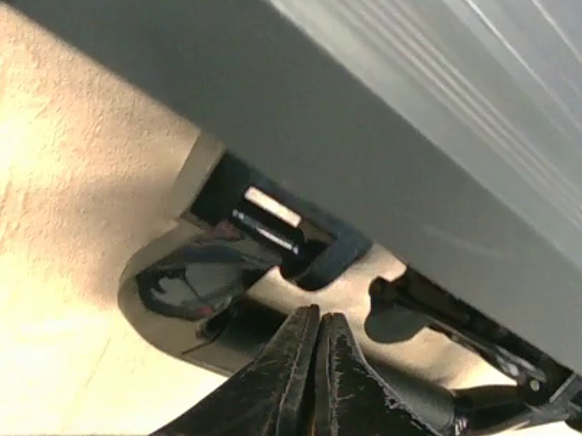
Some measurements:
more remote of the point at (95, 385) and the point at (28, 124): the point at (95, 385)
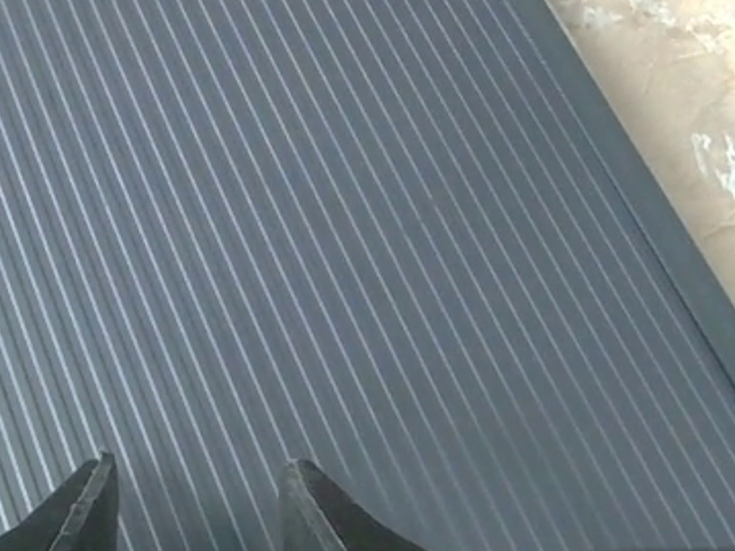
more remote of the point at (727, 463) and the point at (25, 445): the point at (727, 463)
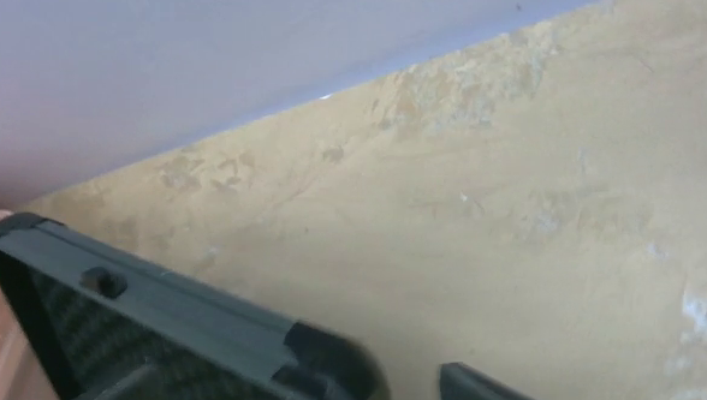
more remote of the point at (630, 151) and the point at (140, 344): the point at (630, 151)
